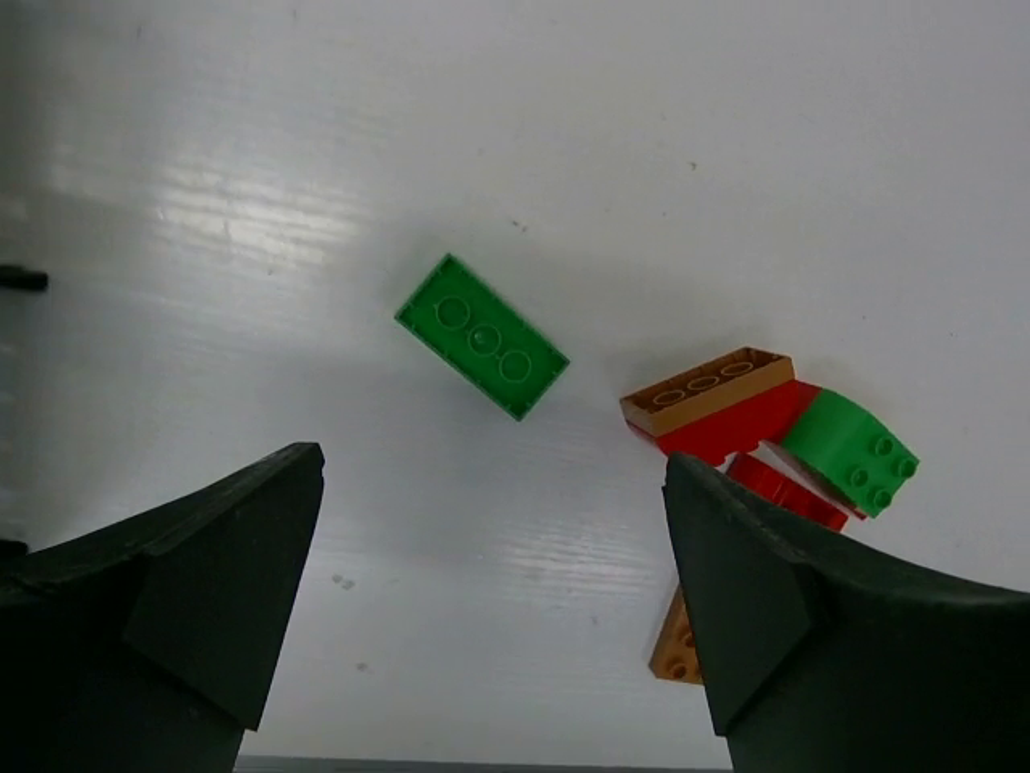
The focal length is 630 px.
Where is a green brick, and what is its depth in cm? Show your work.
Position in the image: (456, 314)
Edges: (422, 285), (546, 390)
Apparent span = √((546 − 422)² + (390 − 285)²) = 162 px
True span ≈ 6.4 cm
Distance = focal length × true span ÷ apparent span = 630 × 6.4 ÷ 162 = 24.9 cm
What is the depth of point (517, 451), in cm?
26.6
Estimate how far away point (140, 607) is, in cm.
7.9
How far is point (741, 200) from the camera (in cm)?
26.7
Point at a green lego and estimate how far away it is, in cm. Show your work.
Position in the image: (839, 438)
Edges: (803, 412), (899, 488)
Apparent span = √((899 − 803)² + (488 − 412)²) = 122 px
True span ≈ 5.1 cm
Distance = focal length × true span ÷ apparent span = 630 × 5.1 ÷ 122 = 26.3 cm
